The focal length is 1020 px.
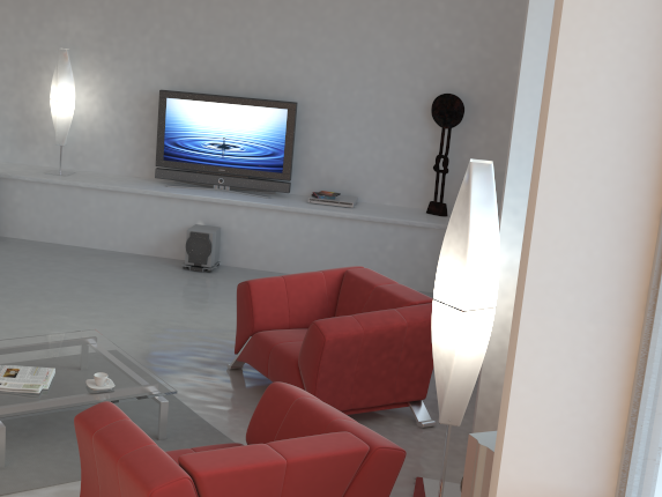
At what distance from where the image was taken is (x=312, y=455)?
407 cm

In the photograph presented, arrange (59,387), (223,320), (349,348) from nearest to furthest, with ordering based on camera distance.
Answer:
(59,387)
(349,348)
(223,320)

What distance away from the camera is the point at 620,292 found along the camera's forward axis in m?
2.71

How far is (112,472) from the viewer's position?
4.08 m

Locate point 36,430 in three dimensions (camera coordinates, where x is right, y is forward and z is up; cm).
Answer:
(-167, 571, -103)

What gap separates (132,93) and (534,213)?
796 centimetres

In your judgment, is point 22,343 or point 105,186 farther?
point 105,186

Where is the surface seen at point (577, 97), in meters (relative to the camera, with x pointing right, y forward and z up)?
(0.61, 2.62, 0.38)

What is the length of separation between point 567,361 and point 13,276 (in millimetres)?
6798

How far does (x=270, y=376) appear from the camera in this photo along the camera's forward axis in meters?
6.40

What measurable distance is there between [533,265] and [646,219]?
0.98 ft

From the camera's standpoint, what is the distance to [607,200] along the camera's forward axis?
8.74ft

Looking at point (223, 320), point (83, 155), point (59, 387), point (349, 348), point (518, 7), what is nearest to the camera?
point (59, 387)

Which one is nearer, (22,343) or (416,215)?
(22,343)

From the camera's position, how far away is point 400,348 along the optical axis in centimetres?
622

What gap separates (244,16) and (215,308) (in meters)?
3.07

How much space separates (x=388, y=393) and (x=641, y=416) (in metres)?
3.65

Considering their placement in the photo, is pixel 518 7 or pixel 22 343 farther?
pixel 518 7

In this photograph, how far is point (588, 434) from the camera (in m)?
2.80

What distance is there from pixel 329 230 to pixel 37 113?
335 centimetres

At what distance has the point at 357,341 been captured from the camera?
6.02 m

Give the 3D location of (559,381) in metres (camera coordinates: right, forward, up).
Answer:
(0.60, 2.78, -0.35)

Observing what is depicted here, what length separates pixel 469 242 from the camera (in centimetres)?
508
